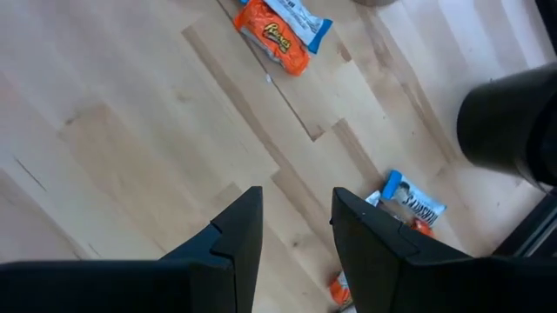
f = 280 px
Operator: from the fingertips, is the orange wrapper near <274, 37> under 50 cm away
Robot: yes
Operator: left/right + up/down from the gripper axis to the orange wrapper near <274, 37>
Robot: left: 1.3 cm, up: 6.5 cm
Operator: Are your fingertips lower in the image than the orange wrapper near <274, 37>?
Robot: yes
